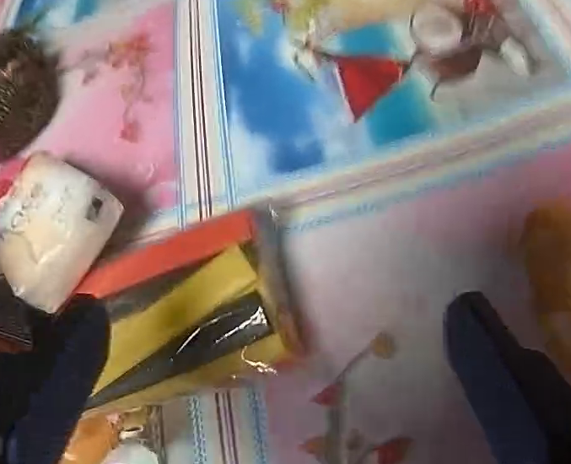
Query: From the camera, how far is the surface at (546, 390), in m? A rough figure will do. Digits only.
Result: 0.08
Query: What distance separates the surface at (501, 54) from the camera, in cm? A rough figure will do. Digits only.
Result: 17
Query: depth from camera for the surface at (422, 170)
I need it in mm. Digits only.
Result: 165
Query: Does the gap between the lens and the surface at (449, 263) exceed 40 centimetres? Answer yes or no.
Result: no
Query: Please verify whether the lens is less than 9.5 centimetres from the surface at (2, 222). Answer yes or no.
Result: no
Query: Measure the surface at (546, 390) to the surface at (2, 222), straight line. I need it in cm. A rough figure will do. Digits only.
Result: 19
